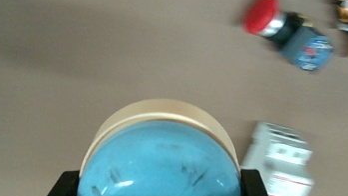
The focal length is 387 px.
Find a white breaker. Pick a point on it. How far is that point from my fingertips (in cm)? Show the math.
Where the fingertips would meet: pixel (160, 185), depth ≈ 16.4 cm
White breaker: pixel (281, 164), depth ≈ 35.4 cm
Ahead = object depth - fingertip depth = 35.4 - 16.4 = 19.0 cm
Right of the fingertips ≈ 9.9 cm
Down from the fingertips ≈ 5.0 cm
Total distance = √(ahead² + right² + down²) = √(19.0² + 9.9² + 5.0²) = 22.0 cm
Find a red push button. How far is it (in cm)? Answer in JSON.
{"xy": [287, 32], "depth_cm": 33.3}
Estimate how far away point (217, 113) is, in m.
0.387
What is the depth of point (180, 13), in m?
0.350
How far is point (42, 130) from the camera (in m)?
0.377
